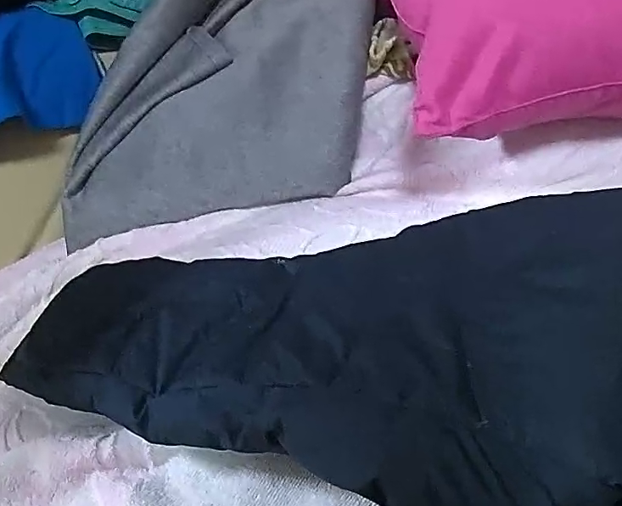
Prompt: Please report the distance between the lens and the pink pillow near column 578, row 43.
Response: 29.7 cm, roughly.

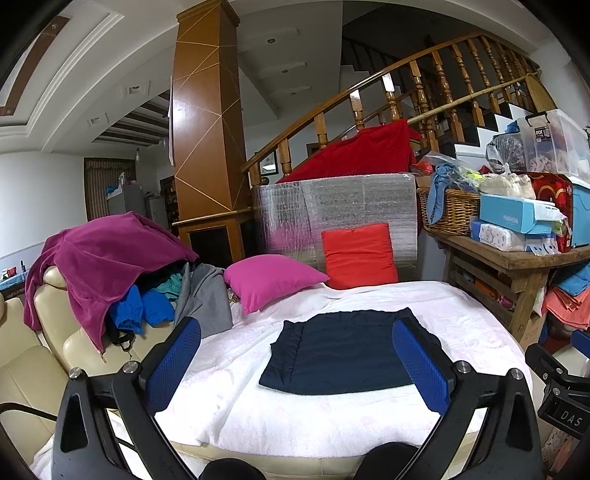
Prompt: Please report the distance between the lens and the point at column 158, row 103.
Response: 263.7 cm, roughly.

